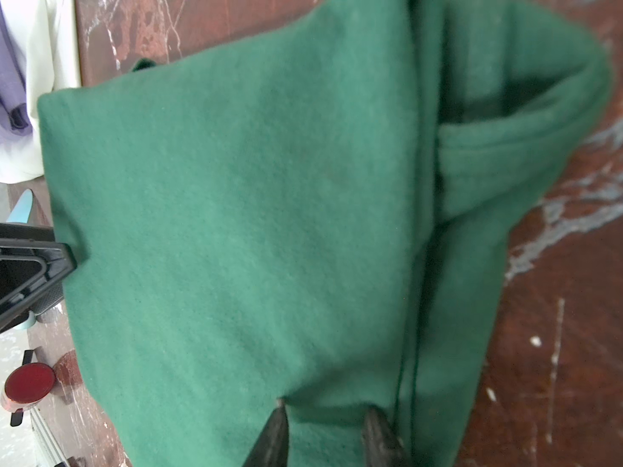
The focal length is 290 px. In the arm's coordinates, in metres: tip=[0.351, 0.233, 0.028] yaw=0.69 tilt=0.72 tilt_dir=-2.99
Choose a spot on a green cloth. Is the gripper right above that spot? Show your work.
Green cloth: at (295, 185)
Going straight down, the gripper lands at: (324, 416)
Error right in the picture ≈ -0.004 m
Error up in the picture ≈ 0.071 m
Picture right, in the arm's axes = (cos(yaw), sin(yaw)) = (cos(0.69), sin(0.69)) = (0.771, 0.637)
Picture up, in the arm's axes = (-sin(yaw), cos(yaw)) = (-0.637, 0.771)
Move = error right × picture right + error up × picture up = -0.004 × (0.771, 0.637) + 0.071 × (-0.637, 0.771) = (-0.048, 0.052) m
Goal = tip + move = (0.351, 0.233) + (-0.048, 0.052) = (0.303, 0.285) m
Length of the move = √((-0.048)² + 0.052²) = 0.071 m
Lined up (within 0.02 m)? 0.071 ≥ 0.02, so no
